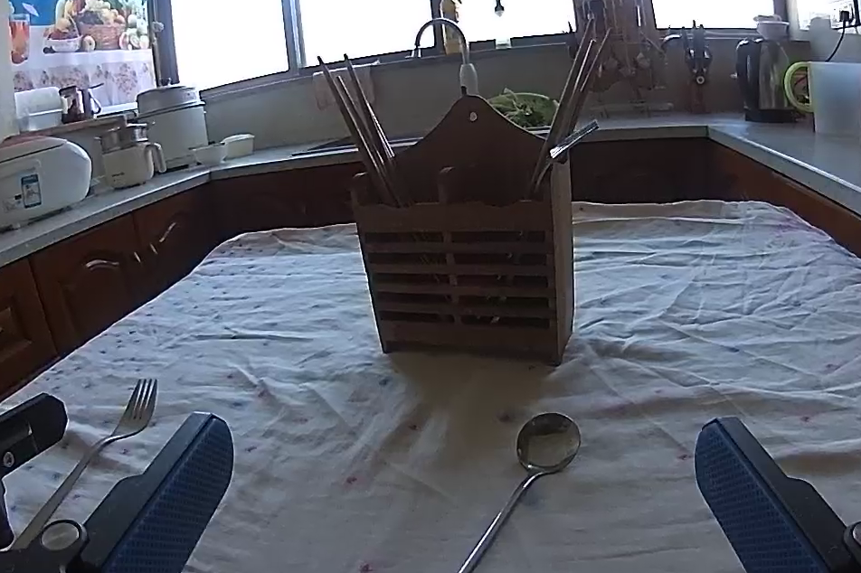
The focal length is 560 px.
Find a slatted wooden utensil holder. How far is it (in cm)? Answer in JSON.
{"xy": [471, 269], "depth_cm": 38.2}
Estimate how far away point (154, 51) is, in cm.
216.3
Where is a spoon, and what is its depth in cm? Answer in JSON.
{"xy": [546, 446], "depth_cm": 27.6}
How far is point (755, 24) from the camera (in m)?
1.76
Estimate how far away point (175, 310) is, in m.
0.56
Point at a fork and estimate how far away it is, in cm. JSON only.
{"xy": [144, 396], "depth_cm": 36.5}
